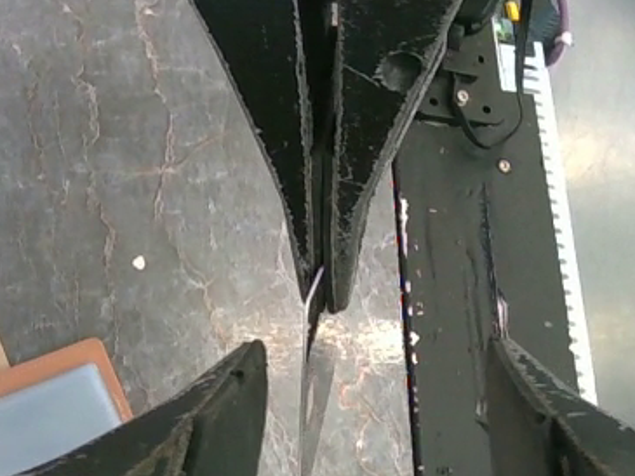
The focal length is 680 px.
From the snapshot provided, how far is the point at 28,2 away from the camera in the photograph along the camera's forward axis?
0.405 m

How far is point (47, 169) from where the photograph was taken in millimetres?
376

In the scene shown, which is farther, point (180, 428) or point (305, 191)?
point (305, 191)

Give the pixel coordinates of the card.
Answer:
(314, 412)

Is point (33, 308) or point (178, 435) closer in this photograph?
point (178, 435)

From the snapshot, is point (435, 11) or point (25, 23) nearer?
point (435, 11)

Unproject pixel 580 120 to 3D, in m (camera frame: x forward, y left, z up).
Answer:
(0.497, -0.197, 0.088)

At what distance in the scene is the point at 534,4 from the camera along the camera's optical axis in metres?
0.523

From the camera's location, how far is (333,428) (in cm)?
37.1

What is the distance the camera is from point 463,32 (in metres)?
0.472

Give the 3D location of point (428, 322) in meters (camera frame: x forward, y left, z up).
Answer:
(0.406, -0.068, -0.051)

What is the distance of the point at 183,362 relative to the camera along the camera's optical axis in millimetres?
361

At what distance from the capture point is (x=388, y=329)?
400 millimetres

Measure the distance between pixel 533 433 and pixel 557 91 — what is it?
45.5 centimetres

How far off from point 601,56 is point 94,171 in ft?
1.278

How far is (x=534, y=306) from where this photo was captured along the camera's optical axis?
0.429m

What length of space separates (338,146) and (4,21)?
0.328 metres
